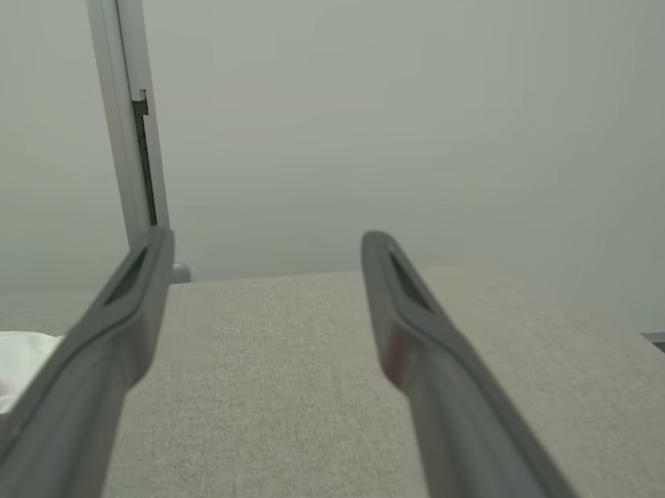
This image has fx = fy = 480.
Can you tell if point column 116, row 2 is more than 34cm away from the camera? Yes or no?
yes
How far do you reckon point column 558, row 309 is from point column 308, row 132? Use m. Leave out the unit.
0.381
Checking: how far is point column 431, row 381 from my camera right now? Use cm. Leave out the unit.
7.6
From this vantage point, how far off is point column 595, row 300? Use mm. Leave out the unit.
842
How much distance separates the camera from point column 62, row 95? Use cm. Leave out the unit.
57.0
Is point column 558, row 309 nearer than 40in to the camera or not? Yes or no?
yes
